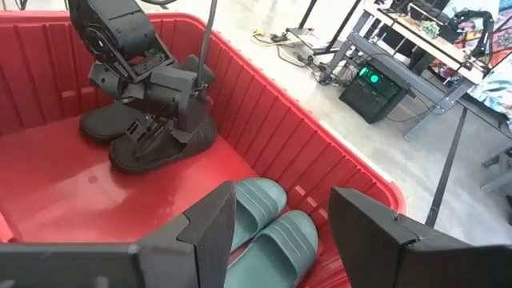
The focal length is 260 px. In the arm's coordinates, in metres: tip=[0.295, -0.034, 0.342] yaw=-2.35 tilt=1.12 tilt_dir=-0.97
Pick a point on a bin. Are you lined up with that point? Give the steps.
Bin: pixel (72, 201)
Going straight down, the gripper lands: below the image
Error right in the image ≈ -0.182 m
Error up in the image ≈ 0.148 m
Image right, in the arm's axes = (cos(yaw), sin(yaw)) = (cos(-2.35), sin(-2.35)) = (-0.703, -0.711)
Image up, in the arm's axes = (-sin(yaw), cos(yaw)) = (0.711, -0.703)
Move = error right × image right + error up × image up = -0.182 × (-0.703, -0.711) + 0.148 × (0.711, -0.703) = (0.233, 0.025) m
Goal = tip + move = (0.295, -0.034) + (0.233, 0.025) = (0.528, -0.009) m
Distance to move = √(0.233² + 0.025²) = 0.234 m
Lined up (within 0.02 m)? 0.234 ≥ 0.02, so no
